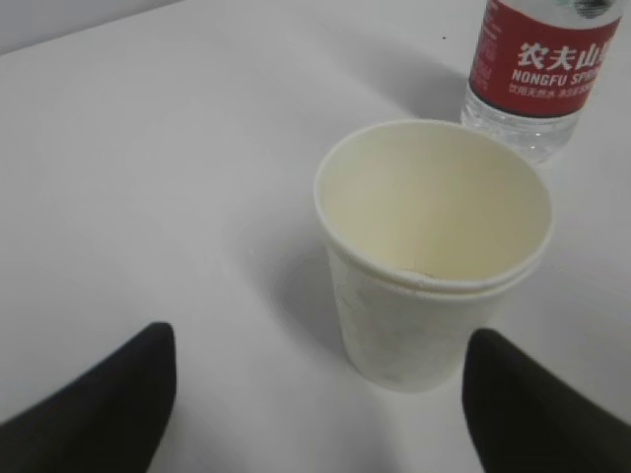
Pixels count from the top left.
Q: Hey, is the bottle within 3 in of your fingertips right now? (yes/no)
A: no
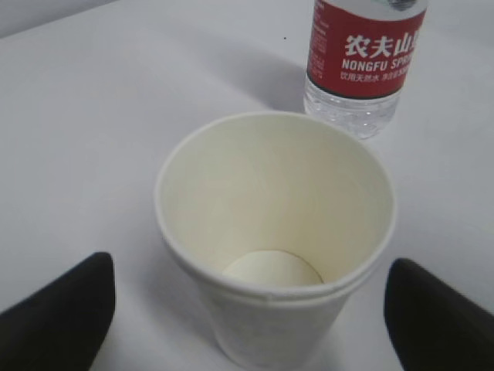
Q: Hey, is the bottle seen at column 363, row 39 within 13 in of your fingertips right now? (yes/no)
A: yes
